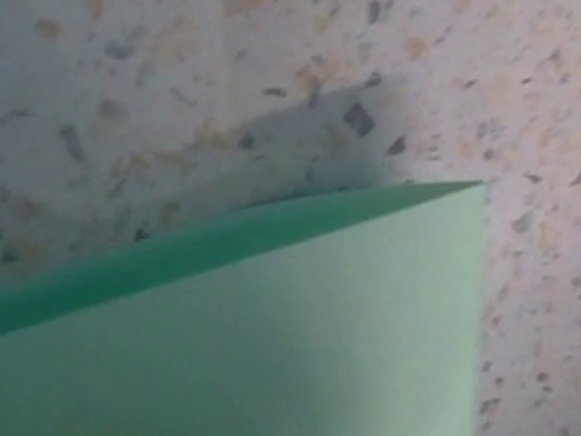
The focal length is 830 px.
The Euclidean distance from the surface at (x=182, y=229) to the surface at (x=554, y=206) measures 3 in.
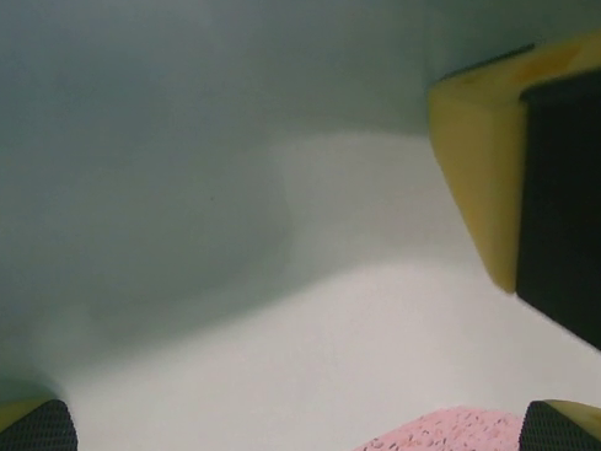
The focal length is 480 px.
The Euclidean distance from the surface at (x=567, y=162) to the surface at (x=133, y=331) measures 3 in.
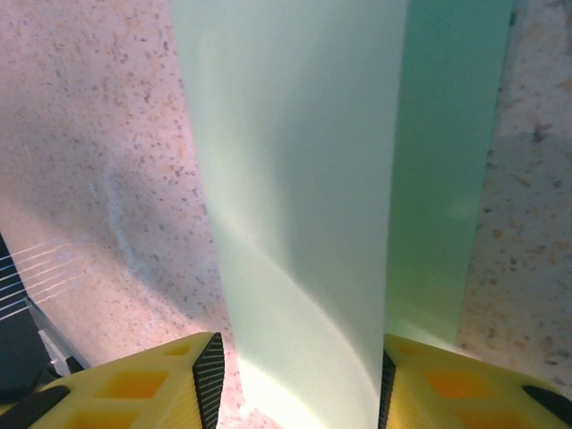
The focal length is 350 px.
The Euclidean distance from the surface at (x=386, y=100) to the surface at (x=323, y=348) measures 4 in.
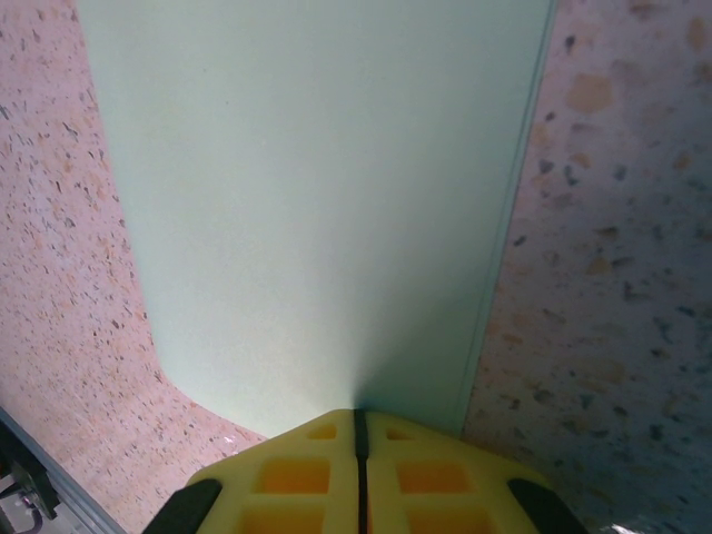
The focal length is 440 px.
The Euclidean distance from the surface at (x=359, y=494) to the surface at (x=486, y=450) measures 1 in.
